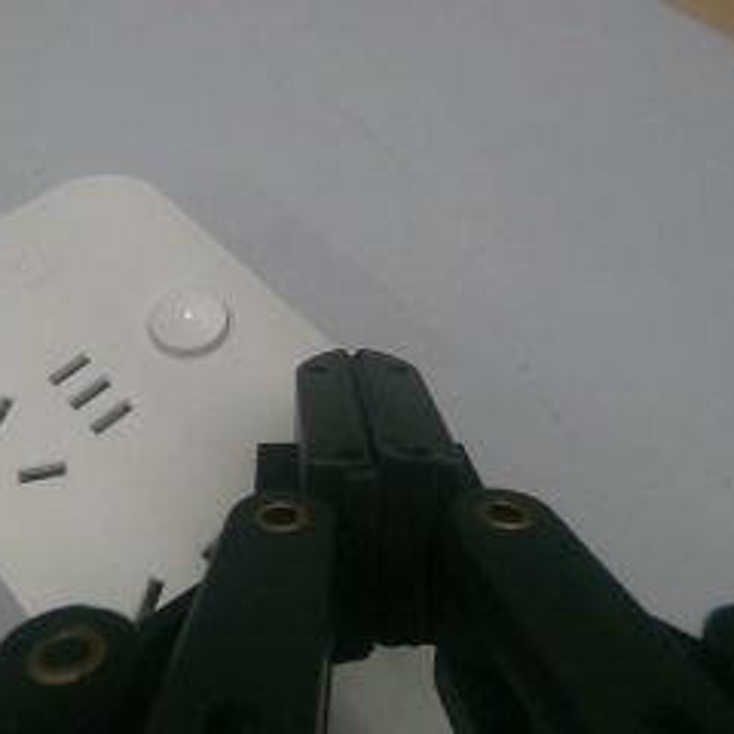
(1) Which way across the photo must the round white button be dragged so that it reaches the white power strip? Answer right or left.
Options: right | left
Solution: left
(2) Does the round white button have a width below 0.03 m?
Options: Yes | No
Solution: Yes
